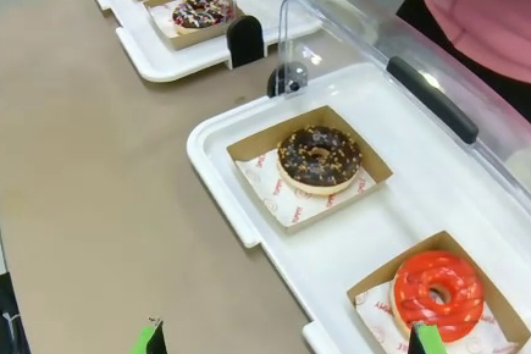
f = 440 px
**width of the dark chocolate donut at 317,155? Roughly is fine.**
92 millimetres

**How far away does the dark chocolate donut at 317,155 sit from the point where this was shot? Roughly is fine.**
496 millimetres

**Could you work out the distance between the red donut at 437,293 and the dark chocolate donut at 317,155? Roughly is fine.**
200 millimetres

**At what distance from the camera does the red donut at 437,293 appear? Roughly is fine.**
417 millimetres

